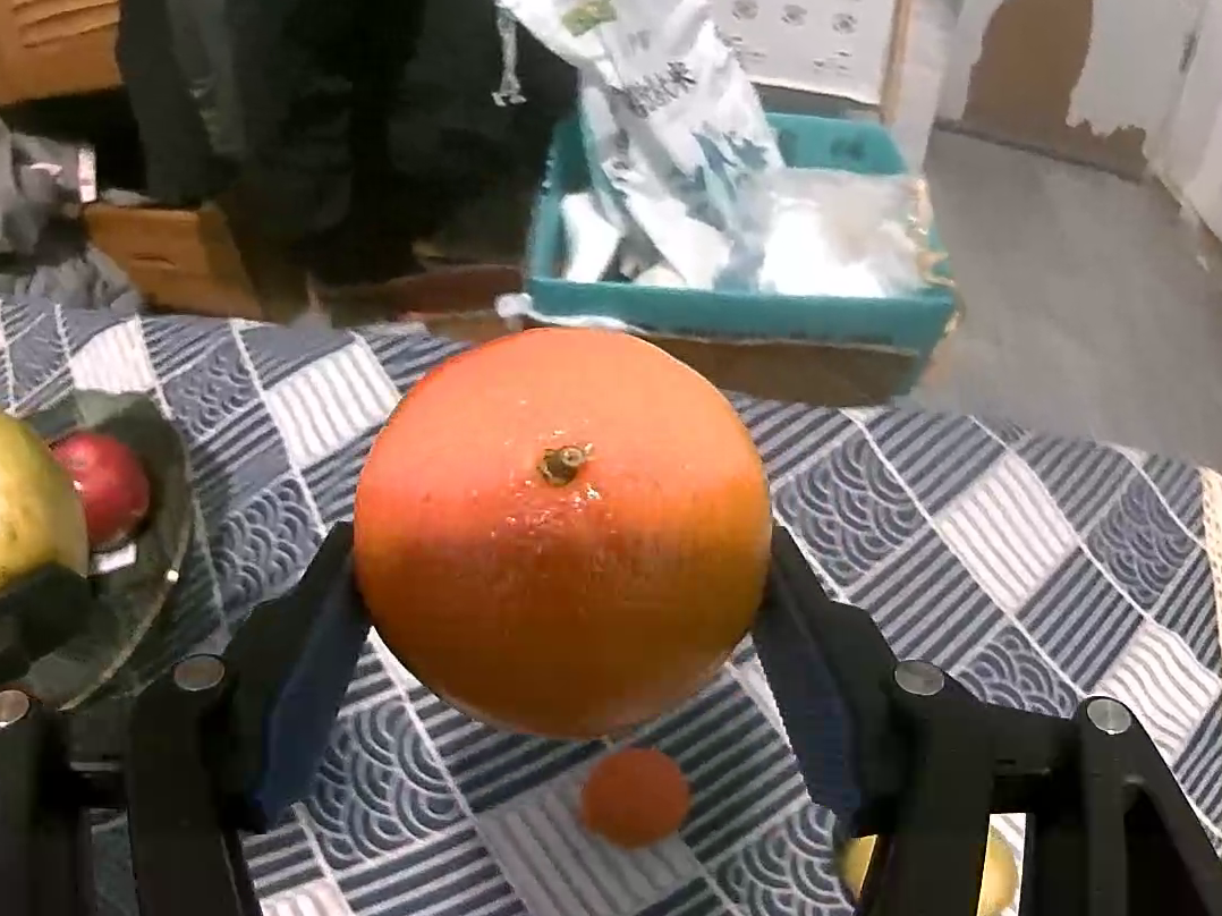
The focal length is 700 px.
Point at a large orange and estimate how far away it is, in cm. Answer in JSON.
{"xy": [560, 506], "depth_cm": 8.6}
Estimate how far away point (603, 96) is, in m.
0.524
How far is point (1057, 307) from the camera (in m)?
1.007
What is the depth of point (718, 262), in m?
0.569
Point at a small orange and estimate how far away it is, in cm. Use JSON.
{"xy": [635, 797], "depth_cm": 24.5}
